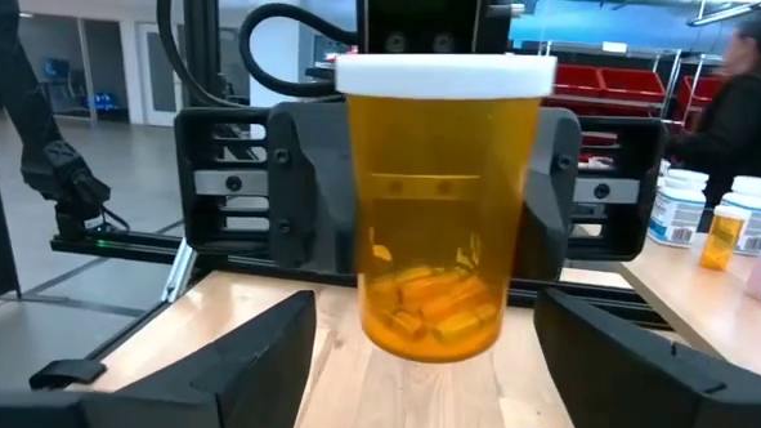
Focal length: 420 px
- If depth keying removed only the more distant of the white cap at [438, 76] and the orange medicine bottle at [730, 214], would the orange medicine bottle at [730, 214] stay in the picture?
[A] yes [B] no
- B
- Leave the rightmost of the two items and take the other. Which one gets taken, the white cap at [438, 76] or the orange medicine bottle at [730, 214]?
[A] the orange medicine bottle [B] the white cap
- B
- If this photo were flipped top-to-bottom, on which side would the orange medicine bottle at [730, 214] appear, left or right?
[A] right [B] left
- A
